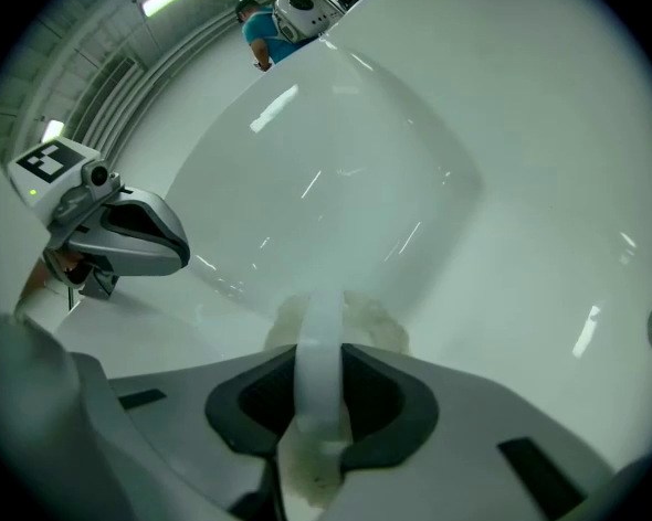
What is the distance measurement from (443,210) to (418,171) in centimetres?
9.2

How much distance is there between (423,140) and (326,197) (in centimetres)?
23.0

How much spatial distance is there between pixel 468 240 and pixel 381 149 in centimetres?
23.9

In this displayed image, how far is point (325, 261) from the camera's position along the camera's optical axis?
0.288m

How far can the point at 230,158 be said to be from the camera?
0.772ft

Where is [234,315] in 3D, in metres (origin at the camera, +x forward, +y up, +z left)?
(0.283, -0.102, 0.171)

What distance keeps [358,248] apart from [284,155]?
8.08 inches

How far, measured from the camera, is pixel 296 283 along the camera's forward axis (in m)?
0.287

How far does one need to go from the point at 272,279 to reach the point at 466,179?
43.3 cm

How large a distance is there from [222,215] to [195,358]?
312 mm

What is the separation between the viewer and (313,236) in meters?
0.281

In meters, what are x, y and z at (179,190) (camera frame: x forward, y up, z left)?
(0.229, 0.125, 0.260)

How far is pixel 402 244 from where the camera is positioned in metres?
0.293

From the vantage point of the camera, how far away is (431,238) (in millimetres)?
290

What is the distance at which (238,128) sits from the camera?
0.225 metres

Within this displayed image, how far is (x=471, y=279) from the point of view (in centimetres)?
24.2

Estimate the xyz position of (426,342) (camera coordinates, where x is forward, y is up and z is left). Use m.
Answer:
(0.247, -0.142, -0.173)

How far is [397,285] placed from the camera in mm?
293
